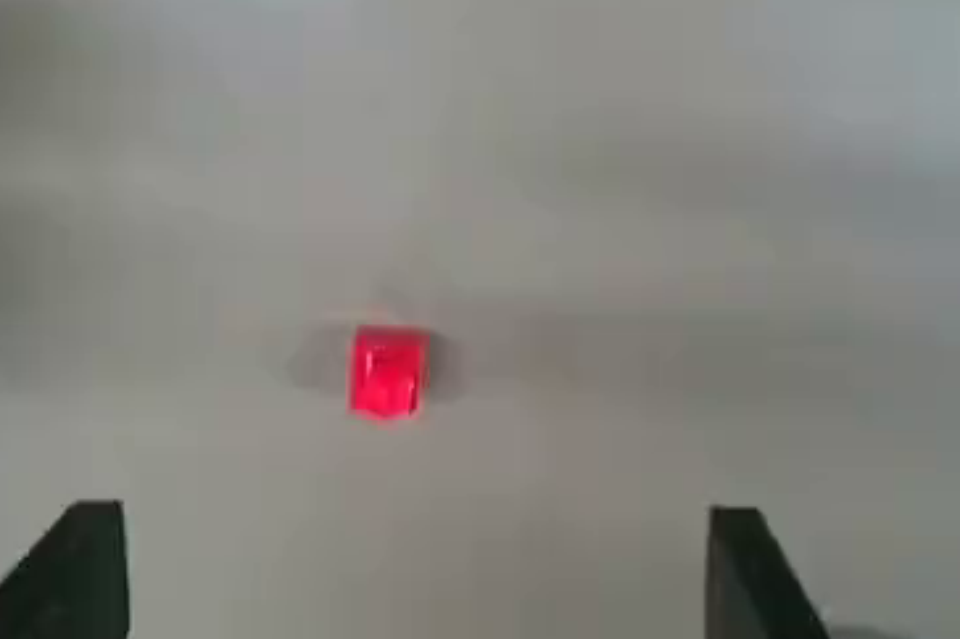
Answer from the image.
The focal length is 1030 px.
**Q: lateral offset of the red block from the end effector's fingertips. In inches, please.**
Left: 1.5 in

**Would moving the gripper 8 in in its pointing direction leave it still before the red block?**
Yes

